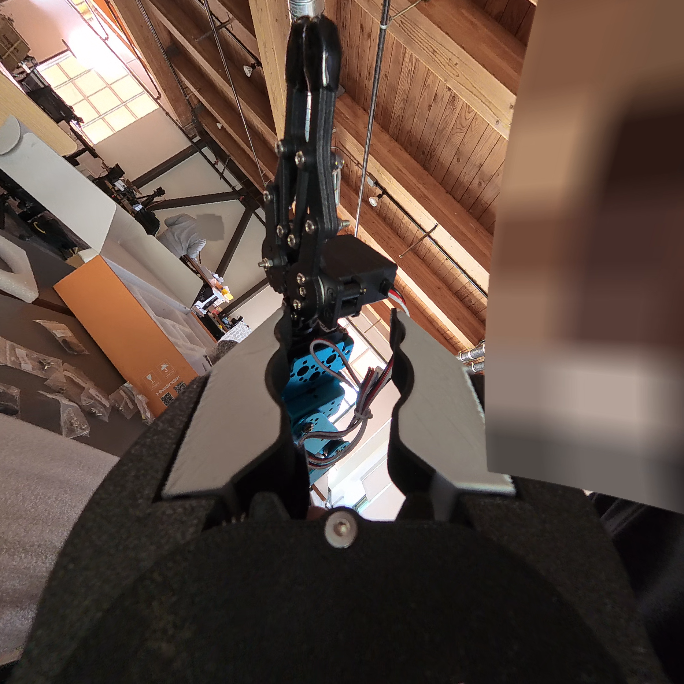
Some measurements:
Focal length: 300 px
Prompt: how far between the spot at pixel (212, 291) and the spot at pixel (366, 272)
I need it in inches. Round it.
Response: 202in.

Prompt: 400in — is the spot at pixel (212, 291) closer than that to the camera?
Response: Yep.

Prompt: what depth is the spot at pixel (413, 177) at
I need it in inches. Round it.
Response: 114in.

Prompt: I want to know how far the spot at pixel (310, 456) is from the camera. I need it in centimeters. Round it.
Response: 18cm.

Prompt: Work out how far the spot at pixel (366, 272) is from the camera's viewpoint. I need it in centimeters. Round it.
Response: 14cm.

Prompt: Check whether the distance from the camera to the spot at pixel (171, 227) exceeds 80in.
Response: Yep.

